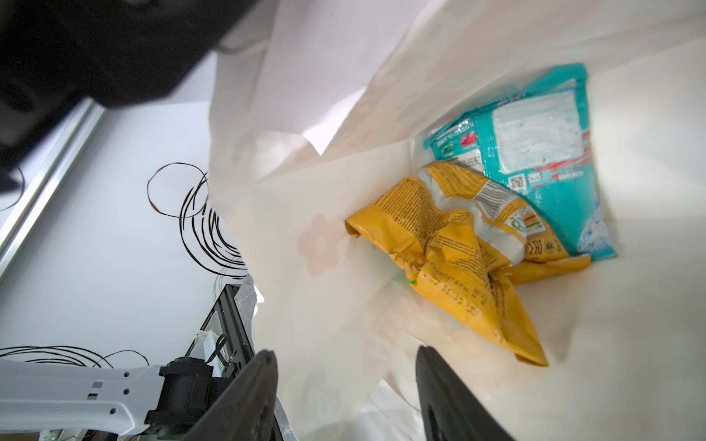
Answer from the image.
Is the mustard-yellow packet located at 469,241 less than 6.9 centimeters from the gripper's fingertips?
no
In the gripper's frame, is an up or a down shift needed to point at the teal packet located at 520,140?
up
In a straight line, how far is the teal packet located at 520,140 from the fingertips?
approx. 20.8 centimeters
